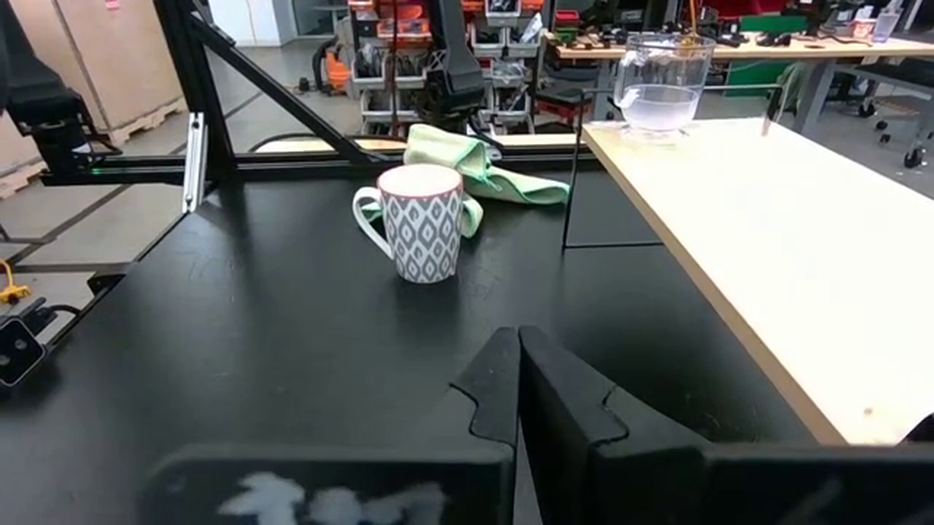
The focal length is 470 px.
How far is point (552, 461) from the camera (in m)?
0.073
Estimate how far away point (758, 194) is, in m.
0.337
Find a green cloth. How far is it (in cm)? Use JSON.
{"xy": [442, 148], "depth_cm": 62.1}
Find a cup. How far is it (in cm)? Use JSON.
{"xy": [416, 191], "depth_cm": 44.6}
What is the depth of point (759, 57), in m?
2.267
